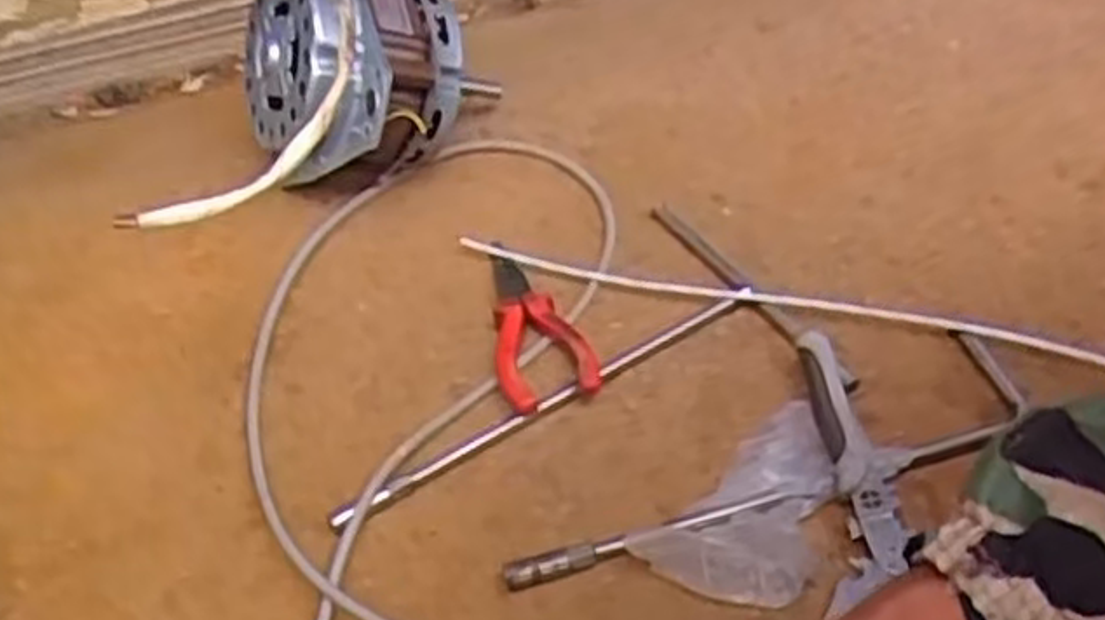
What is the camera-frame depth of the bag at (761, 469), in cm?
59.8
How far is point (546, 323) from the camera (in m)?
0.677
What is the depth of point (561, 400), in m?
0.659
